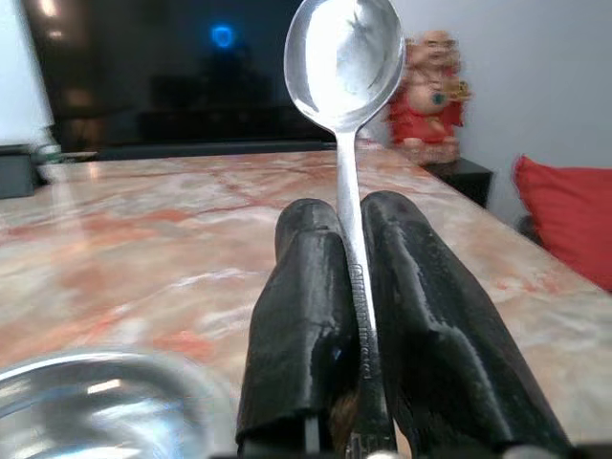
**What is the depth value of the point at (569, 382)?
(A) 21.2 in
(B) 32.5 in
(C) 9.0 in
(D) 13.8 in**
(C)

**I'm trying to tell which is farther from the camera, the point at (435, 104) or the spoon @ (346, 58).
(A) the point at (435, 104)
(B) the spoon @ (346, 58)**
(A)

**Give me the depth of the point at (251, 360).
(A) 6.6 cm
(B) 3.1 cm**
(A)

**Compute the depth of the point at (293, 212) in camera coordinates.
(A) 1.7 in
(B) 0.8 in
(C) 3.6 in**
(C)

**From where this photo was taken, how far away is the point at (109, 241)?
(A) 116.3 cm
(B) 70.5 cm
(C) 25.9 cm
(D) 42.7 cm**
(D)

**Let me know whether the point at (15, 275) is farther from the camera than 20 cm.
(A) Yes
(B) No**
(A)

